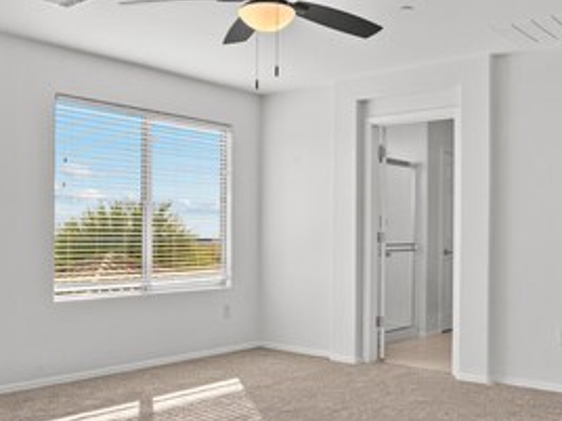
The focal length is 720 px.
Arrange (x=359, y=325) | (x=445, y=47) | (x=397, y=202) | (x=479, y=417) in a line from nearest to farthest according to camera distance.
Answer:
(x=479, y=417)
(x=445, y=47)
(x=359, y=325)
(x=397, y=202)

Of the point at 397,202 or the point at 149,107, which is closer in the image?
the point at 149,107

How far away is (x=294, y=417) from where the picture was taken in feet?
14.2

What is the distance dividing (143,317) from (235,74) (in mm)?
2174

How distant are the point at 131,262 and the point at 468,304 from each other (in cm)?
271

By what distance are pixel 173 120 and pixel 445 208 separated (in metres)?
3.51

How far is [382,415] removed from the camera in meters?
4.37

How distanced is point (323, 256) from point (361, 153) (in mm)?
999

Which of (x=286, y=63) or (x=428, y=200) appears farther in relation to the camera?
(x=428, y=200)

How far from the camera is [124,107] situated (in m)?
5.84

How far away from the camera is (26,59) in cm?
518

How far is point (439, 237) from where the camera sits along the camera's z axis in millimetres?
8128

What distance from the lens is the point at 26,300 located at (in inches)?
203

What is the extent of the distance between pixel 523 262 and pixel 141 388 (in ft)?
9.66

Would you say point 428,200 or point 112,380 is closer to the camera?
point 112,380

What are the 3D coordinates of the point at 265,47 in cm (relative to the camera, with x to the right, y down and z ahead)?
(-11, -120, 534)

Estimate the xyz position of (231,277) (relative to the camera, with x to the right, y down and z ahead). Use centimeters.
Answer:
(-46, 63, 674)

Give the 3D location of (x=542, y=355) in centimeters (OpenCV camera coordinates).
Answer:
(191, 106, 524)

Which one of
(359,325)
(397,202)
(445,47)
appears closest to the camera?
(445,47)

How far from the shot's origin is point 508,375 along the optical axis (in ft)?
17.6

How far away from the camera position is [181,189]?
632 centimetres

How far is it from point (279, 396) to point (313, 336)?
1.73m

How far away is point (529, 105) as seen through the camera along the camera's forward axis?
17.6 feet
